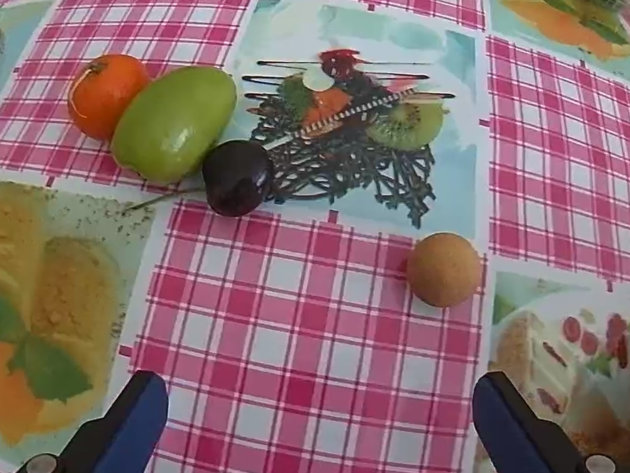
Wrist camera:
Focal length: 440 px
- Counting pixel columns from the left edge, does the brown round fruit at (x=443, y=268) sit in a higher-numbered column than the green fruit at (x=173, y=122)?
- Yes.
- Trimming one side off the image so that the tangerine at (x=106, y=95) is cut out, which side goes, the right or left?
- Left.
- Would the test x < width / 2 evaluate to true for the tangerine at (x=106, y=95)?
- Yes.
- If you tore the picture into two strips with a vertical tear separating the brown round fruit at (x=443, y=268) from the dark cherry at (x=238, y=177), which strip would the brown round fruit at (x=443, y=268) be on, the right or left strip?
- Right.
